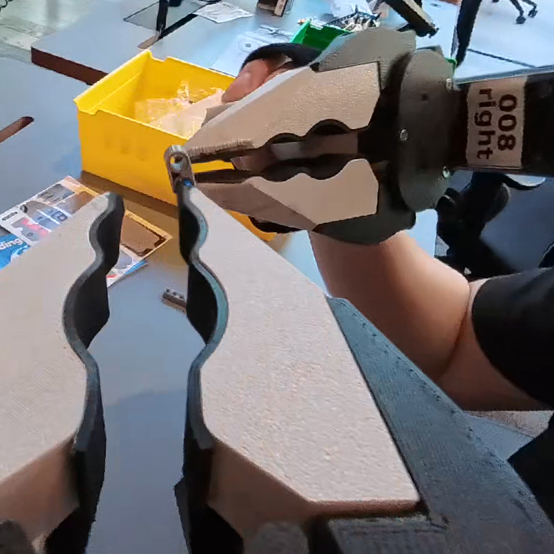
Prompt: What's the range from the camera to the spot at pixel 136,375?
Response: 475 mm or so.

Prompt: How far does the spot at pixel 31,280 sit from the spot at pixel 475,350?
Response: Around 426 mm, point to point.

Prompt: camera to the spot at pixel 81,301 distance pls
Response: That's 93 mm.

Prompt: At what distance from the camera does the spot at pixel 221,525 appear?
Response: That's 399 mm.

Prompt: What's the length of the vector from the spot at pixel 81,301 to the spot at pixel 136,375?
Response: Around 402 mm.

